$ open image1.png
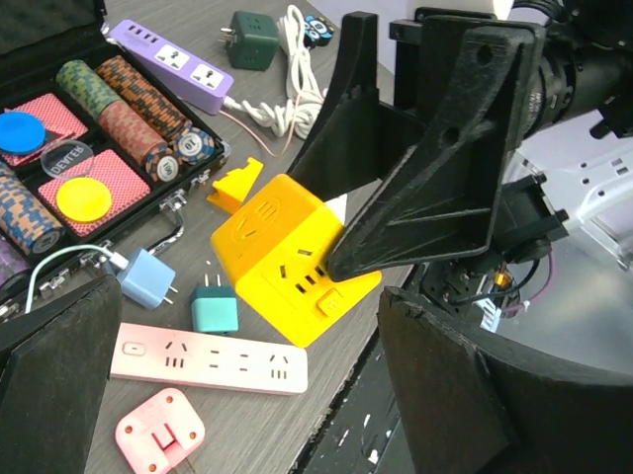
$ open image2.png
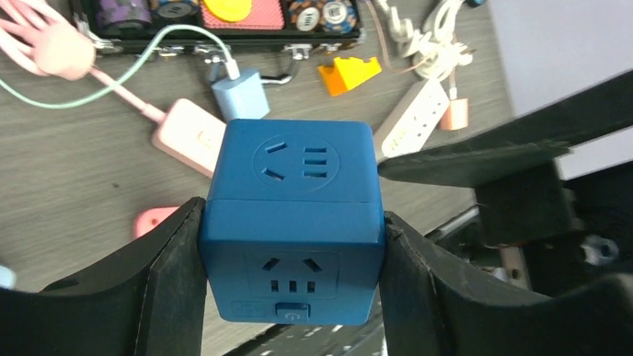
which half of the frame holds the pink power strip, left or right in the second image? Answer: left
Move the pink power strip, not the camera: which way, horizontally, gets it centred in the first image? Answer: right
